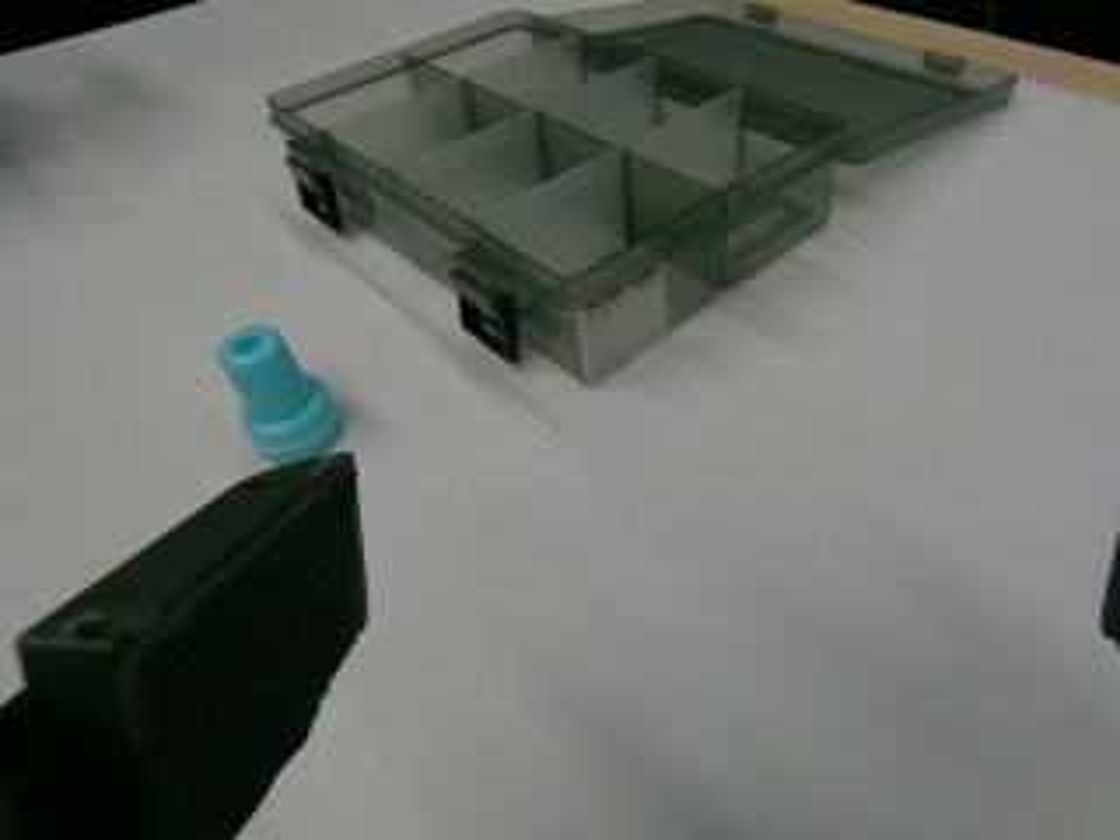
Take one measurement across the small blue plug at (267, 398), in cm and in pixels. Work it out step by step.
True size ≈ 2.0 cm
Edge pixels: (243, 410), (309, 378)
Size in the image = sqrt((309 - 243)^2 + (410 - 378)^2) = 73 px
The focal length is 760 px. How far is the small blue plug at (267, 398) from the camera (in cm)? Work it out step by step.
Depth = focal length * true size / size in the image = 760 * 2.0 / 73 = 20.8 cm
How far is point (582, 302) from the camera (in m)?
0.214
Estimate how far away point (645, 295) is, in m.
0.233
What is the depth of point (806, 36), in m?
0.412
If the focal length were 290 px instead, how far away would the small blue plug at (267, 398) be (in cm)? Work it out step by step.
Depth = focal length * true size / size in the image = 290 * 2.0 / 73 = 7.9 cm
